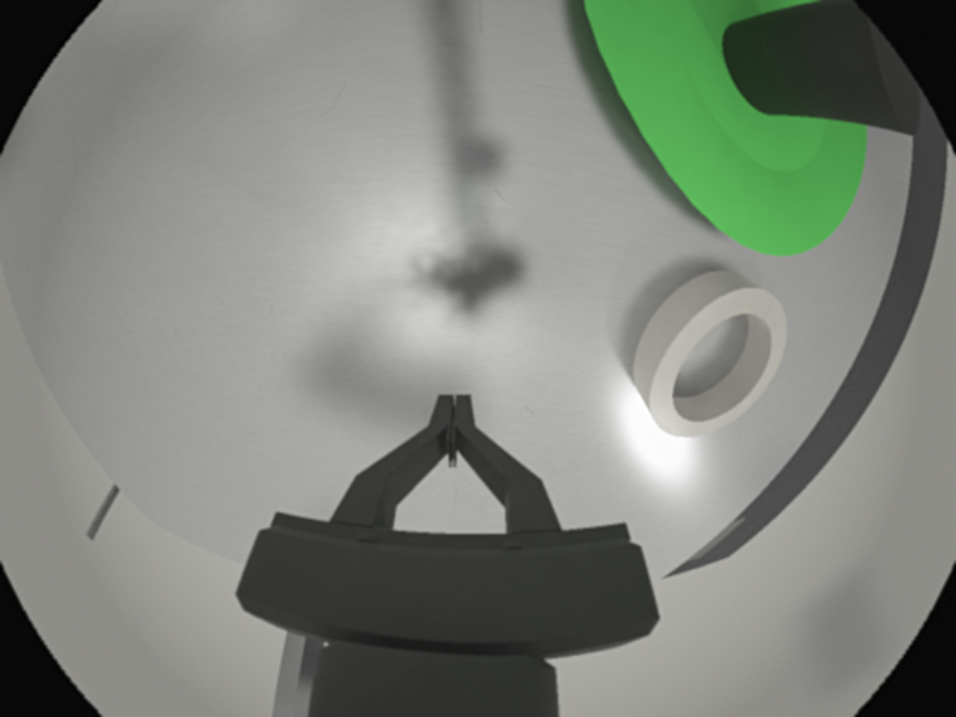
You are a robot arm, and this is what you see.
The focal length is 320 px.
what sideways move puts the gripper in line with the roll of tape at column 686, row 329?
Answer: right 0.107 m
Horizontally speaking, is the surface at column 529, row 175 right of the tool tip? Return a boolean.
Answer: true
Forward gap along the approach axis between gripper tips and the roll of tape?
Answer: 0.024 m
